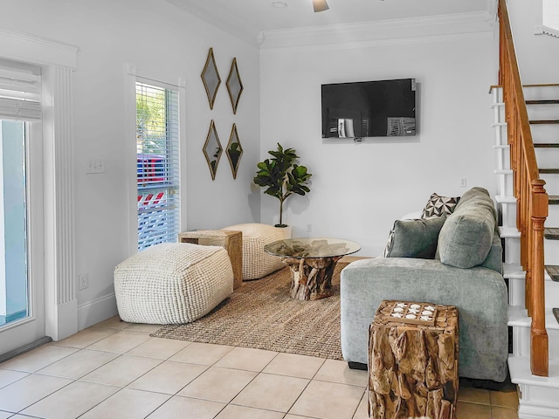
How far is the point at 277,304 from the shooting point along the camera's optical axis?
444 cm

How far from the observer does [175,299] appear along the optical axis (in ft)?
12.5

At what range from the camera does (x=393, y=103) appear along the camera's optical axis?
6.16 metres

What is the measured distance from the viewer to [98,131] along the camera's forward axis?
4.02 metres

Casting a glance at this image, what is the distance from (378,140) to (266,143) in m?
1.42

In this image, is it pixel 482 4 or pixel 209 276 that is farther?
pixel 482 4

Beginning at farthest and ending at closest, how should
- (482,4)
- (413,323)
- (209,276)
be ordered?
(482,4) → (209,276) → (413,323)

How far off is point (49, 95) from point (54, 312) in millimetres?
1444

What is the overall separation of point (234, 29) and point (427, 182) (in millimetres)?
2783

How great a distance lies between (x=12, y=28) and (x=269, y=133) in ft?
12.7

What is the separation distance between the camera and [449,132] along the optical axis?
6.10 metres

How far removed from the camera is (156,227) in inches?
189

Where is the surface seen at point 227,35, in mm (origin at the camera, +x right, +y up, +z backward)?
(-576, 1933, -6016)

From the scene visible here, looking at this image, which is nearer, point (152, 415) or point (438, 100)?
point (152, 415)

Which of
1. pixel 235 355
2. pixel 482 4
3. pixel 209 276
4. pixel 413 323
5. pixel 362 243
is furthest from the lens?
pixel 362 243

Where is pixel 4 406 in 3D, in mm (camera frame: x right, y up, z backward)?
(-1339, -960, -2645)

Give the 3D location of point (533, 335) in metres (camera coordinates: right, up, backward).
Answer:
(1.15, -0.57, -2.46)

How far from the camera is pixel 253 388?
2.82 meters

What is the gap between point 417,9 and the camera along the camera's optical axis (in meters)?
5.66

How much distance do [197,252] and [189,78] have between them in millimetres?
1971

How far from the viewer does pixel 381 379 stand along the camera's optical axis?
2.40m

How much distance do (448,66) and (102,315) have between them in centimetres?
446

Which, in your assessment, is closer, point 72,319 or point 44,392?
point 44,392
